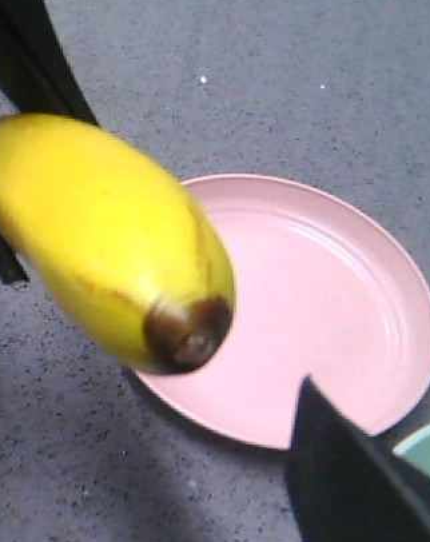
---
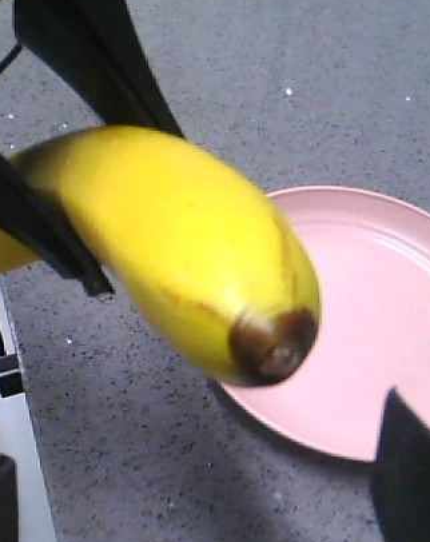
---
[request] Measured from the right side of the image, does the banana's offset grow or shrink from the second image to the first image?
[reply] grow
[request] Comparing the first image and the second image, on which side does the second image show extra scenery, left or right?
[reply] left
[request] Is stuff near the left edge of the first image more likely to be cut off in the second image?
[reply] no
